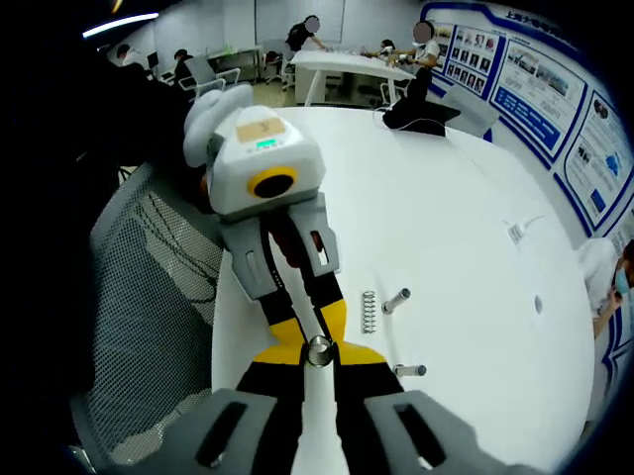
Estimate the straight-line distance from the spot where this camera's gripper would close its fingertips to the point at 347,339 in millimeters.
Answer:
112

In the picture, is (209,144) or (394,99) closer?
(209,144)

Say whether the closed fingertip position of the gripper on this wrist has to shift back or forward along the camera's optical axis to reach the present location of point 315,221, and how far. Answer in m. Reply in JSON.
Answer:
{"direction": "forward", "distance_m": 0.031}

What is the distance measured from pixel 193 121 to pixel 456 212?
429mm

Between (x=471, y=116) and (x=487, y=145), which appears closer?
(x=487, y=145)

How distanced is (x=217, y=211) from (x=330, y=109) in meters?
0.611

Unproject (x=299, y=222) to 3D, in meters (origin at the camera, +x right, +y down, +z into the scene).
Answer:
(-0.015, -0.016, 0.153)

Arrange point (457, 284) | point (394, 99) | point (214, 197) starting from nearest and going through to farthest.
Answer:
point (214, 197) → point (457, 284) → point (394, 99)

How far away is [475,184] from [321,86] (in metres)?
2.422

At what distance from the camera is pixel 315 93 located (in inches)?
81.94

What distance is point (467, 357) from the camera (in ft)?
0.672

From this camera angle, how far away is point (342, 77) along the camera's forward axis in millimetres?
2438

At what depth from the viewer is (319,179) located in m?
0.130

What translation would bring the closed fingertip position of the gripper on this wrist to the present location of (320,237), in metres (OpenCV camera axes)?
(-0.004, -0.066, 0.031)

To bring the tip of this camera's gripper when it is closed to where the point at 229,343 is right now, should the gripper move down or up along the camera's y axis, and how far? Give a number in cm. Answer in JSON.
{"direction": "down", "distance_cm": 5.7}

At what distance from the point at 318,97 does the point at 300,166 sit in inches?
106.76

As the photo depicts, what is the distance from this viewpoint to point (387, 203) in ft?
1.129

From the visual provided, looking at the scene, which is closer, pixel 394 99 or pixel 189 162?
pixel 189 162

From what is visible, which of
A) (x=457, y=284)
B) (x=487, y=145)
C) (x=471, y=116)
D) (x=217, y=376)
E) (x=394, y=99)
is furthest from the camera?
(x=394, y=99)

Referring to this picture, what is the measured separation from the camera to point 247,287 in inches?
5.44

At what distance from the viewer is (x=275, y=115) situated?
3.94 inches

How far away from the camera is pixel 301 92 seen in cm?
211.3

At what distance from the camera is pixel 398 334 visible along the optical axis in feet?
0.746

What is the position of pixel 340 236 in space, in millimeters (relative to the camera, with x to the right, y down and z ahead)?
(29, -12, 302)

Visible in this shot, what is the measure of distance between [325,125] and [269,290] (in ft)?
1.640

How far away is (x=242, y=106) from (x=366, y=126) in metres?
0.507

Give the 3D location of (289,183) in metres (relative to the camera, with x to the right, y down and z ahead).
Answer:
(-0.017, -0.034, 0.113)
